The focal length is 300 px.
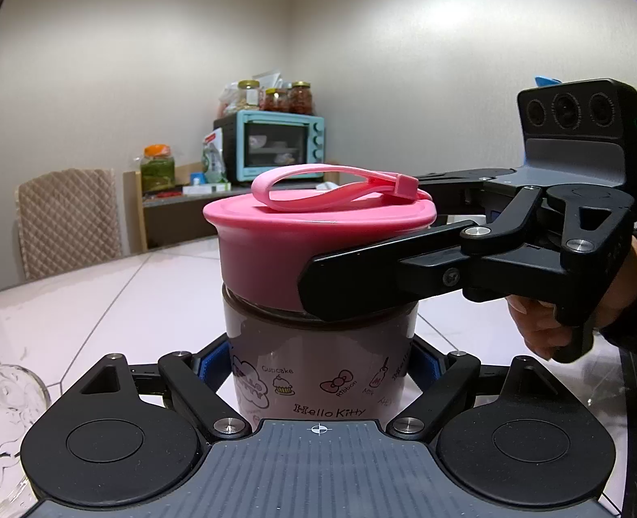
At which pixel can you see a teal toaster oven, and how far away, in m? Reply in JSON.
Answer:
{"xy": [277, 146], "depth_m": 1.223}

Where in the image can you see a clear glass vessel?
[13, 423]

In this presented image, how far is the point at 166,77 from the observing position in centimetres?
102.7

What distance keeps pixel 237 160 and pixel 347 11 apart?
89.4 centimetres

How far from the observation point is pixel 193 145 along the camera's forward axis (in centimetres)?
120.7

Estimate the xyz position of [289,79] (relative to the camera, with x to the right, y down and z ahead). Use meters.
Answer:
(-0.152, -0.951, 1.407)

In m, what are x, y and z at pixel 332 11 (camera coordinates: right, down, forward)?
(0.069, -1.209, 1.116)

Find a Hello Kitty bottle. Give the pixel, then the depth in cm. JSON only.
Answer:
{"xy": [318, 362], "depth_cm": 9.1}

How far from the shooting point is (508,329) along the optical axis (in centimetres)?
28.0

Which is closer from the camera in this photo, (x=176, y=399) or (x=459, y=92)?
(x=176, y=399)

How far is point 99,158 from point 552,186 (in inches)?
53.01

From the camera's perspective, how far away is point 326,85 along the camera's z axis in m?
1.260

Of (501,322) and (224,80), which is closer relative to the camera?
(501,322)

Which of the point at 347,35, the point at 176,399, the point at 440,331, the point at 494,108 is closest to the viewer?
the point at 176,399

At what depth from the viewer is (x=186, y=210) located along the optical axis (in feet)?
3.804

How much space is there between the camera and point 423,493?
3.8 centimetres

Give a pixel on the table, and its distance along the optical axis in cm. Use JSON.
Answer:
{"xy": [115, 305], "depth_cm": 31.5}

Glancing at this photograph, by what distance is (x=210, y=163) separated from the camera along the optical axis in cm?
112.9

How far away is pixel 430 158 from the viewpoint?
100.5 centimetres

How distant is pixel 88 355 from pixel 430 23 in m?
1.328

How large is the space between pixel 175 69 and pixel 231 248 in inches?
55.14
